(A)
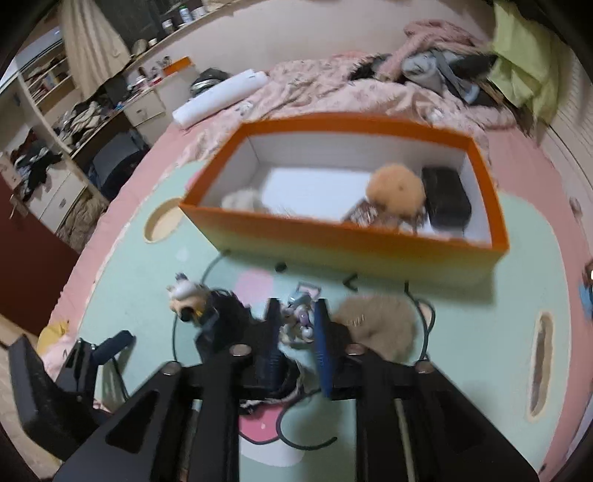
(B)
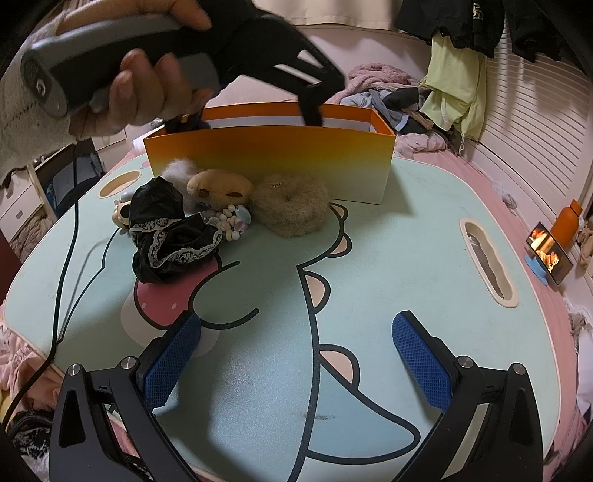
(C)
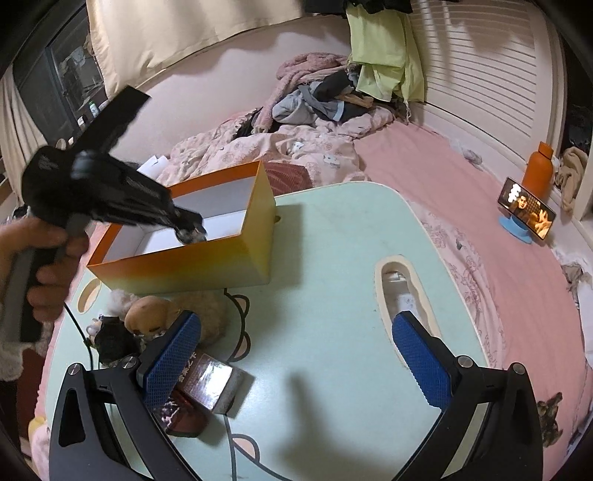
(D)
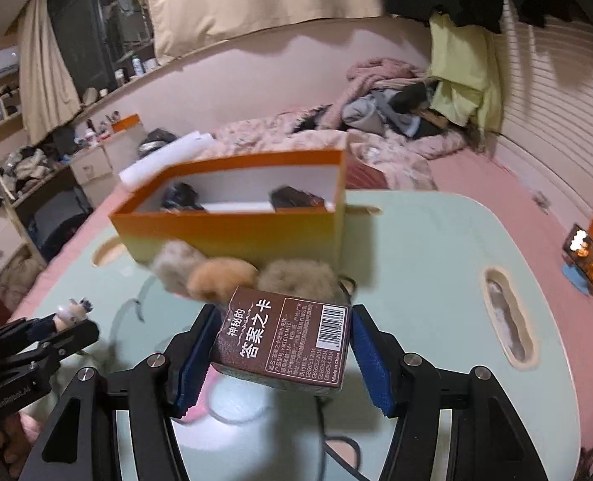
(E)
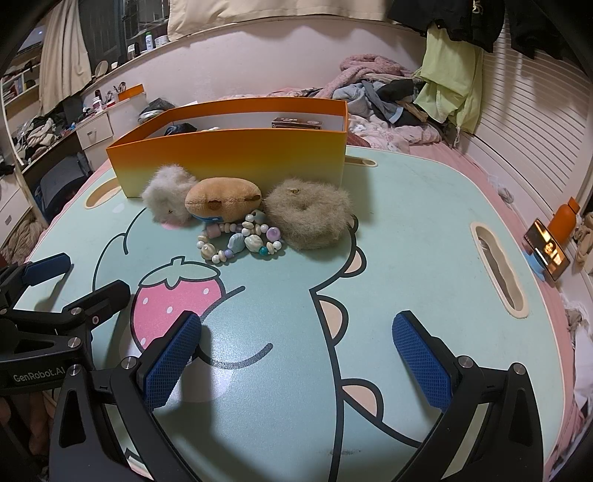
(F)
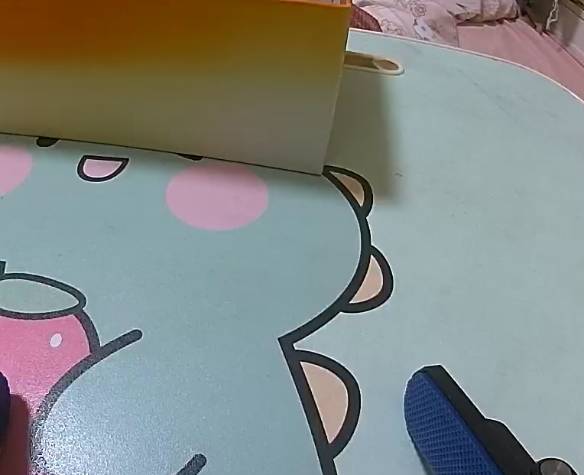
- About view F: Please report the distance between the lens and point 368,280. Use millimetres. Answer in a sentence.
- Point 368,280 appears at a camera distance of 148 millimetres.
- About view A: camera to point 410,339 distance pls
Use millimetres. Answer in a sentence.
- Along the camera's viewing axis, point 410,339 is 142 millimetres out.
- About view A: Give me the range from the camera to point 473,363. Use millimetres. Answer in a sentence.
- Point 473,363 has a depth from the camera of 124 millimetres.
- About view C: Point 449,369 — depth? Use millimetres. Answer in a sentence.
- The distance between the camera and point 449,369 comes out to 59 millimetres.
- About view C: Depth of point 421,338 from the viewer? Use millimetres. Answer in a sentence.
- Seen from the camera, point 421,338 lies at a depth of 80 millimetres.
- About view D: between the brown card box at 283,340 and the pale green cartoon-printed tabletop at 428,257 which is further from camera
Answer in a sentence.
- Seen from the camera, of the brown card box at 283,340 and the pale green cartoon-printed tabletop at 428,257 the further one is the pale green cartoon-printed tabletop.
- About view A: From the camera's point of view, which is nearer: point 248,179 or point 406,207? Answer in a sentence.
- The nearer to the camera, of point 248,179 and point 406,207, is point 406,207.
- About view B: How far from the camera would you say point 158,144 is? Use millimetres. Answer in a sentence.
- The distance from the camera to point 158,144 is 182 millimetres.
